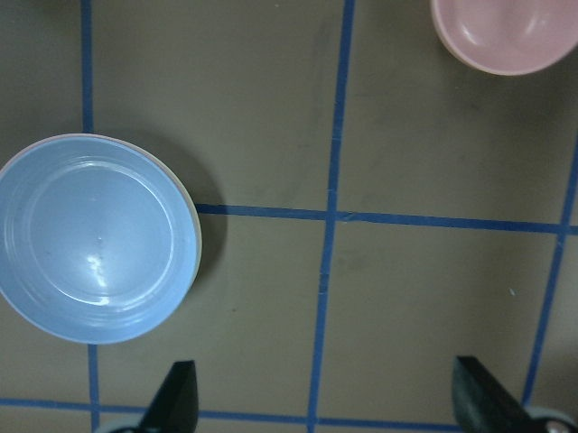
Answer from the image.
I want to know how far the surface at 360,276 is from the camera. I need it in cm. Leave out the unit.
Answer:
44.0
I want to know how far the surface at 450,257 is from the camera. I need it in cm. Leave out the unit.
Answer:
43.5
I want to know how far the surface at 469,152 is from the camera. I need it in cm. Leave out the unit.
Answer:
41.3
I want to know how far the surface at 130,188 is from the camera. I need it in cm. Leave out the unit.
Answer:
41.7
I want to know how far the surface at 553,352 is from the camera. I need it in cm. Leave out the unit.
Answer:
45.2
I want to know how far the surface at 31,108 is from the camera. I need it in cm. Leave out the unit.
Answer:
40.8
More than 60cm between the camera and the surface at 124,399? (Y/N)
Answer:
N
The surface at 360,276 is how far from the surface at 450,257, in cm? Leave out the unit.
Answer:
9.5
